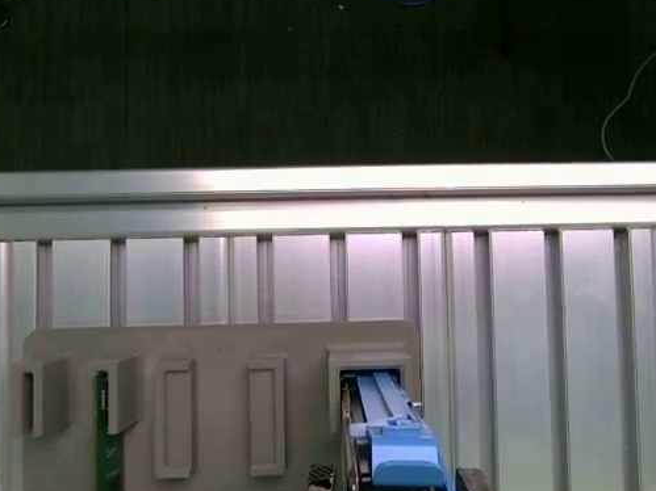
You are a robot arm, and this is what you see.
Query: Which object has the greater depth, pixel (276, 0) or the ribbed aluminium tabletop near (597, 332)? Write "n/a" for anything that's not in the picture.
Result: pixel (276, 0)
Query: Is pixel (358, 349) less than 20 cm away from where the picture was taken? True or false?
Result: False.
Query: Locate a green circuit board with one point. Write "n/a" for anything that's not in the picture.
Result: (100, 462)
